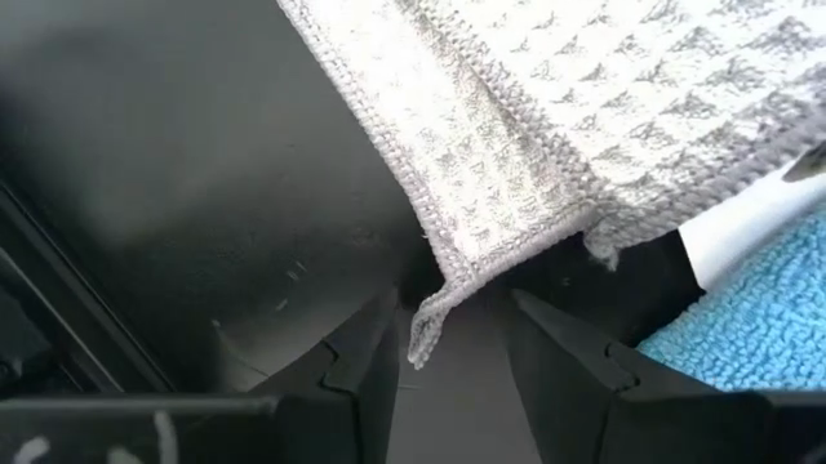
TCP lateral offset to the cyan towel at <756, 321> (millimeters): 63 to the right
